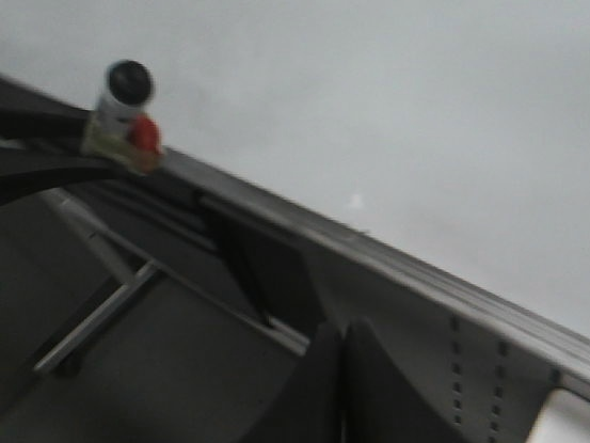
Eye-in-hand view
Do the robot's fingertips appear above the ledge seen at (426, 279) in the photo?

No.

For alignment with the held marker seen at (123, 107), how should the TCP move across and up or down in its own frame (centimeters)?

It's 8.1 centimeters to the left and 4.2 centimeters up in the gripper's frame.

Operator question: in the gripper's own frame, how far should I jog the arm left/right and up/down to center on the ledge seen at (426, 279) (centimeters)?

To center the ledge seen at (426, 279) on the tool axis, the gripper moves 4.6 centimeters to the right and 6.2 centimeters down.

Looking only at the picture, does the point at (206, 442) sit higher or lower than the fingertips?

In the picture, the point at (206, 442) appears lower than the fingertips.

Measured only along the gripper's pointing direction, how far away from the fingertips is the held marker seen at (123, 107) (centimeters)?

Roughly 9.9 centimeters.

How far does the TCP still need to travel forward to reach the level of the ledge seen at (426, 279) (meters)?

About 0.161 meters, forward only.

